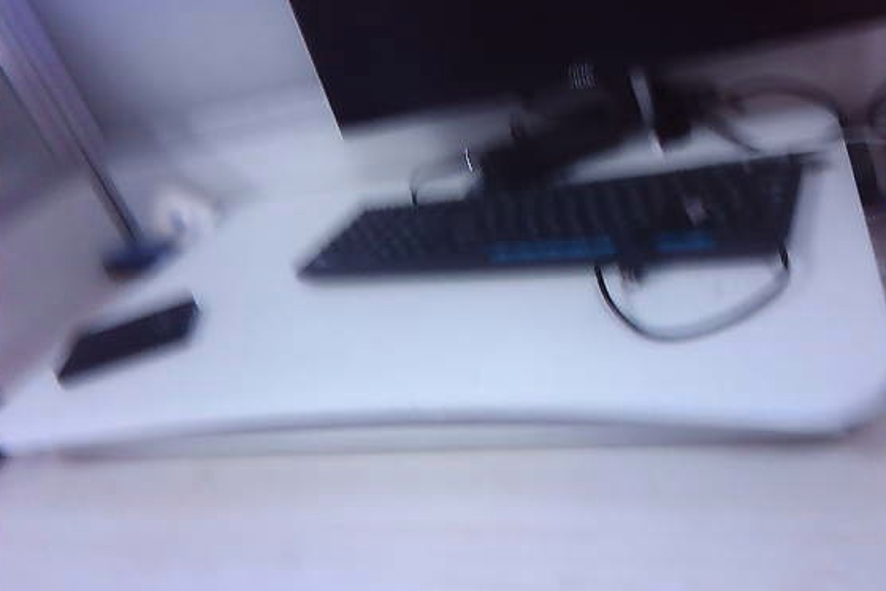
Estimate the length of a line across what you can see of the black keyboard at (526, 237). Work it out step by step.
True size ≈ 42.9 cm
Edges: (305, 266), (794, 203)
Size in pixels = √((794 - 305)² + (266 - 203)²) = 493 px
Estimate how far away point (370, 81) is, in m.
0.74
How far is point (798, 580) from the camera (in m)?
0.37
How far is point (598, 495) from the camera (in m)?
0.45
